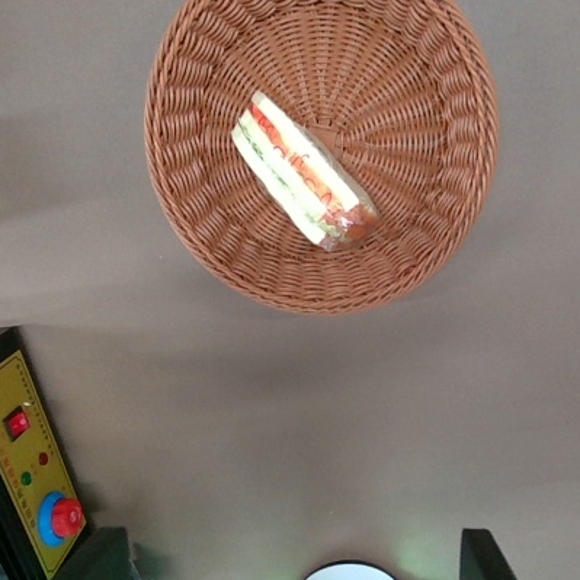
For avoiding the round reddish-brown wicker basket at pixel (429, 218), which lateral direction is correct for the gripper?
left
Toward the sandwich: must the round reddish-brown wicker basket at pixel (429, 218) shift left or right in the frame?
left
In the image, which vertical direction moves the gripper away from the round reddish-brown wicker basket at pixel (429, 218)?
down
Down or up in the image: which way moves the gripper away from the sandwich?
down
